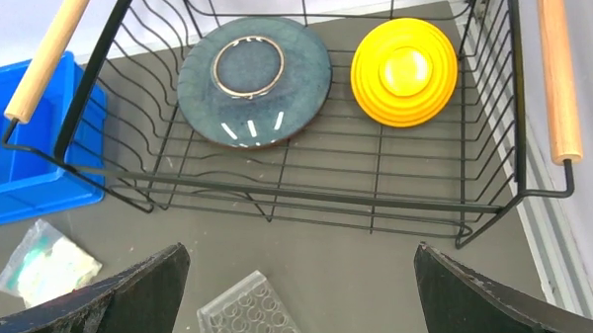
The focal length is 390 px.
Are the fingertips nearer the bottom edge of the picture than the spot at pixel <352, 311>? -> No
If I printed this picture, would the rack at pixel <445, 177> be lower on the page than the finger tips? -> No
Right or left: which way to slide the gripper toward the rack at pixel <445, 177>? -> Right
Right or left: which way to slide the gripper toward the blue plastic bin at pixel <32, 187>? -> Left
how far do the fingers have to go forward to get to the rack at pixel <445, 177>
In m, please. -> ~0.242 metres
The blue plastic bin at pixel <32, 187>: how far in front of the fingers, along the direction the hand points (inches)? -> ~8.8 inches
